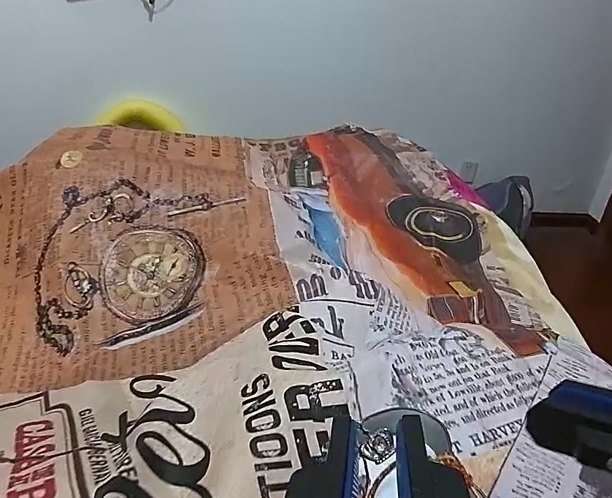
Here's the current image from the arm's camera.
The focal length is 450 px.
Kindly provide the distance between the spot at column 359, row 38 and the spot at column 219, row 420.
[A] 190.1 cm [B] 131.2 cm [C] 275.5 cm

B

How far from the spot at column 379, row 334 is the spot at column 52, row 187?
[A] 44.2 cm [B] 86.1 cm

A

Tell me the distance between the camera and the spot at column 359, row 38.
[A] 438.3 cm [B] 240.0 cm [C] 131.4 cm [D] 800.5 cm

C

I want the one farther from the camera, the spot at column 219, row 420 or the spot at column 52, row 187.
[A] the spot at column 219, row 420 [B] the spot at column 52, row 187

B

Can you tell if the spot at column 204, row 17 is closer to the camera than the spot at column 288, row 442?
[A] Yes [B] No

B

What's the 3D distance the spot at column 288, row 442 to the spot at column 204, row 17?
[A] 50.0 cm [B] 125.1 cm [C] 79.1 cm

B

